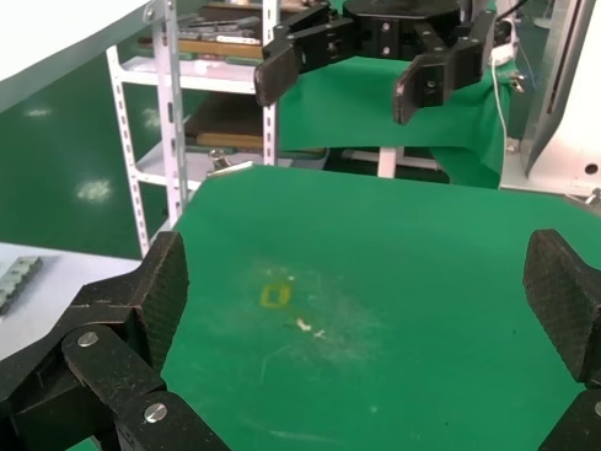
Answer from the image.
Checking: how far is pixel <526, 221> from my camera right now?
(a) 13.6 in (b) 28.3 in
(b)
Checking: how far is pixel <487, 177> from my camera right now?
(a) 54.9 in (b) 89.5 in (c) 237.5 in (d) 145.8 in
(a)
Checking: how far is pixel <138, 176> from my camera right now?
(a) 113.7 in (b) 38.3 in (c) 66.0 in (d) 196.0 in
(c)
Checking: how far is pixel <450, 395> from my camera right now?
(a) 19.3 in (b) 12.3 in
(a)
